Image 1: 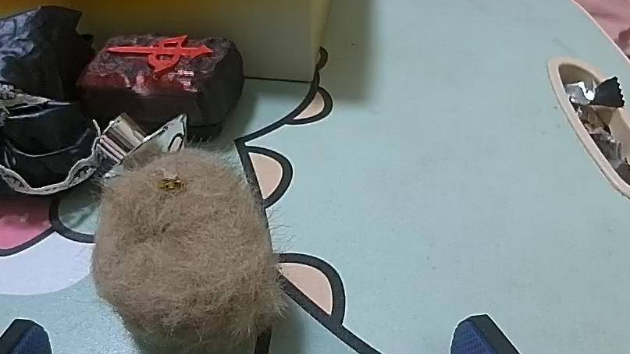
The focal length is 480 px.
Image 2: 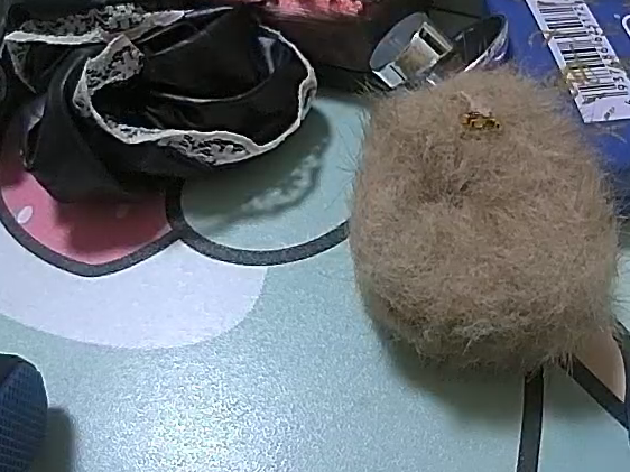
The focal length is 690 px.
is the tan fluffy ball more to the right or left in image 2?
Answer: Right
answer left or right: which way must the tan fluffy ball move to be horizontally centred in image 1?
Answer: Right
